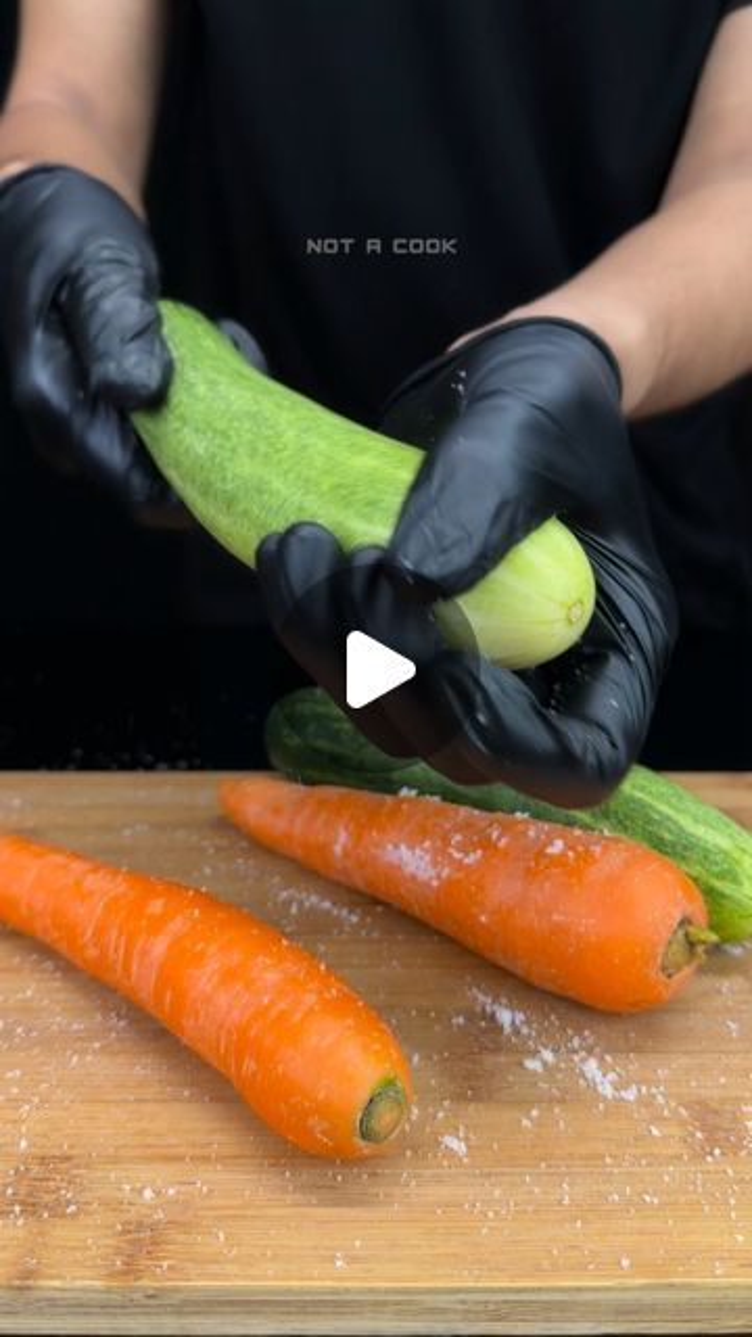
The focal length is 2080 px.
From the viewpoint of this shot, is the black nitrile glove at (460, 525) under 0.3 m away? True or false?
false

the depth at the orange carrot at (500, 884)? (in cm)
Roughly 77.8 cm.

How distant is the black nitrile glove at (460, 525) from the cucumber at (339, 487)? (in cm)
About 5.2 cm.

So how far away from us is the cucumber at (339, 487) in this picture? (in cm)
68.7 cm from the camera.

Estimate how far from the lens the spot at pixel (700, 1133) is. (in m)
0.703 m from the camera.

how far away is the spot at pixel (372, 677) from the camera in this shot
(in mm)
Approximately 678 mm.

